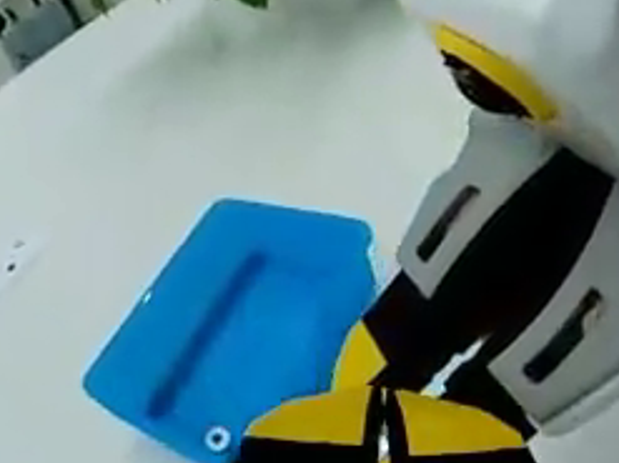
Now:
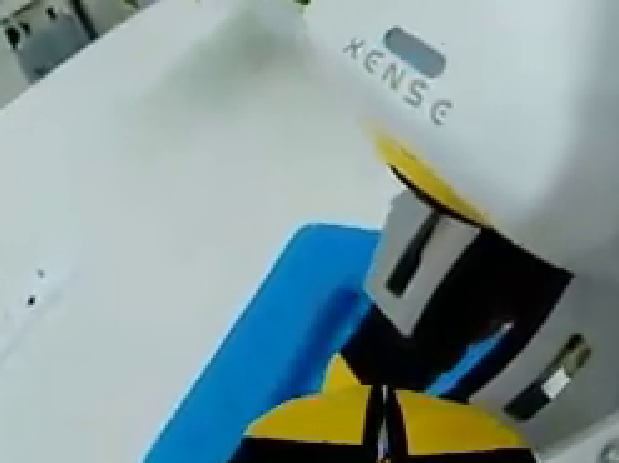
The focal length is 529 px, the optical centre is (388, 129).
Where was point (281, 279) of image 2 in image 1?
[200, 243]
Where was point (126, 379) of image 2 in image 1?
[85, 327]
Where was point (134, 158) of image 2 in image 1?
[102, 145]
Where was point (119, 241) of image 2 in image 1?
[85, 216]
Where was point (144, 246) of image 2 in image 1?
[105, 220]
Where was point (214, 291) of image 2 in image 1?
[158, 257]
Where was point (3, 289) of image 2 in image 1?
out of view
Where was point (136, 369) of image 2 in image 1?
[93, 319]
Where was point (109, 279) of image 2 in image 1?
[76, 248]
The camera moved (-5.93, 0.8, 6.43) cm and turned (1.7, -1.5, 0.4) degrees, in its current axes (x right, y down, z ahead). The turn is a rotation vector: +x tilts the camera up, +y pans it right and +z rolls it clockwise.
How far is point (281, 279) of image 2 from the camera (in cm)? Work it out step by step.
In image 1: (200, 243)
Lens distortion: too large to triangulate
Depth by eye ≈ 26.7 cm
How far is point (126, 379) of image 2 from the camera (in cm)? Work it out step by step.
In image 1: (85, 327)
Lens distortion: too large to triangulate
Depth by eye ≈ 28.0 cm
